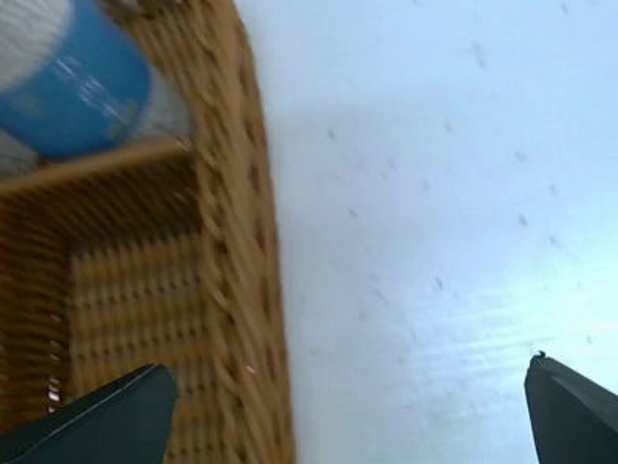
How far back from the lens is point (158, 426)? 0.139m
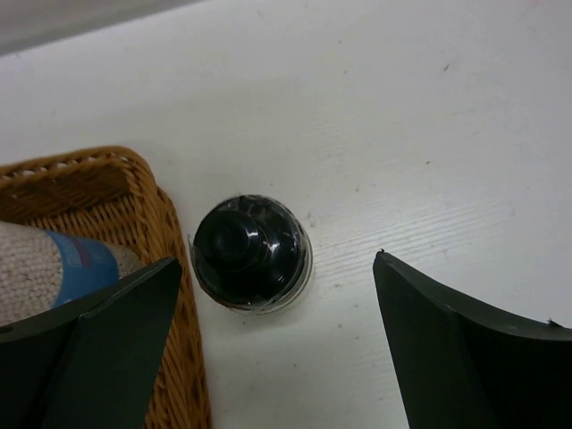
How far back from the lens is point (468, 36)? 0.309m
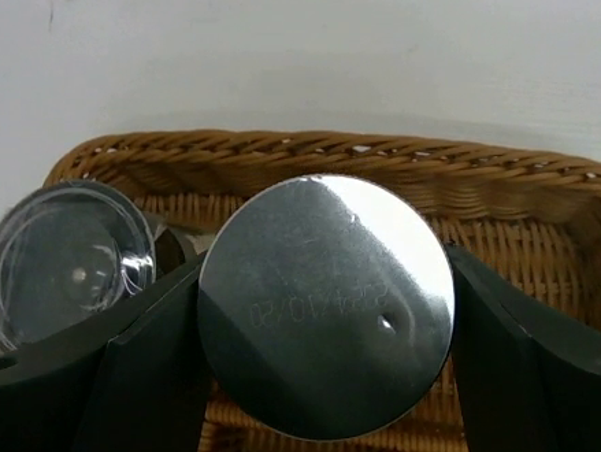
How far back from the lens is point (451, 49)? 0.316m
